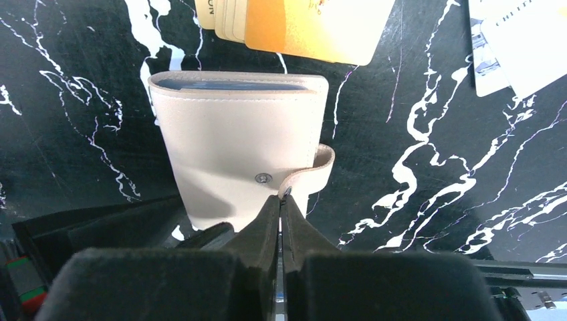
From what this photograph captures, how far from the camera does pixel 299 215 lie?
112 mm

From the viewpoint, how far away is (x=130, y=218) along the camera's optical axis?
0.157 meters

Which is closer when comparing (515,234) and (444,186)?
(444,186)

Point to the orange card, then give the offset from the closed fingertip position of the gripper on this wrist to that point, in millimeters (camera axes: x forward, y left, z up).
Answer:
[314, 26], offset (-37, -14, 73)

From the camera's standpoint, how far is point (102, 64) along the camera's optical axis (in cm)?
12.6

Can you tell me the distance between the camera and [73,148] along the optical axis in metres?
0.158

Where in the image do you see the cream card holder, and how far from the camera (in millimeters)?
(234, 134), 131 millimeters

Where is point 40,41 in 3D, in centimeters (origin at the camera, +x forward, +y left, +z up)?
(11.8, 10.0, 5.0)

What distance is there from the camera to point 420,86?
0.462 feet

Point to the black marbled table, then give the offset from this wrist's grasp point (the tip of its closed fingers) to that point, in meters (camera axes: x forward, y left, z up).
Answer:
(414,168), offset (0.033, -0.084, 0.016)

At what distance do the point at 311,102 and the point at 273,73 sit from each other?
0.024 m

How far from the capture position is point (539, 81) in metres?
0.136

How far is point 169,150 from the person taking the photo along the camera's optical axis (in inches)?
5.65

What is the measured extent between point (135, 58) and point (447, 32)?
0.135 metres

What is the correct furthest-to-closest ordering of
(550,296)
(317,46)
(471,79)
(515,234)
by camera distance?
(550,296) > (515,234) > (471,79) > (317,46)

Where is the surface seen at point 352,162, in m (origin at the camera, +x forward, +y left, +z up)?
(0.176, -0.041, 0.000)

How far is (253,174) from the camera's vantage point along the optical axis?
5.87 inches

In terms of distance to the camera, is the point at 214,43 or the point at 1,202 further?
the point at 1,202

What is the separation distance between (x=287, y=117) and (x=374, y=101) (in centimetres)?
4.9

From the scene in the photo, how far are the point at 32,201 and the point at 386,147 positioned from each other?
22.8cm
